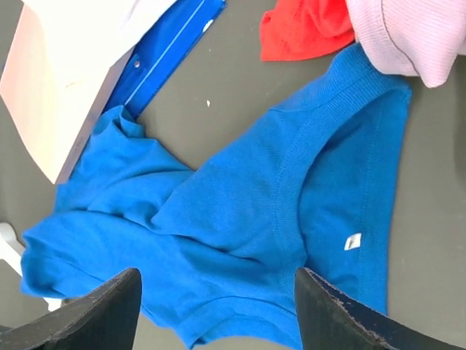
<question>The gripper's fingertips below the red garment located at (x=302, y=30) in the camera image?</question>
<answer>yes</answer>
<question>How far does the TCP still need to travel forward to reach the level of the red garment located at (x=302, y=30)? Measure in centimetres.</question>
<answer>23.8 centimetres</answer>
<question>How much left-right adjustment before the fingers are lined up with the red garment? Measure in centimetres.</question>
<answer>right by 6.8 centimetres</answer>
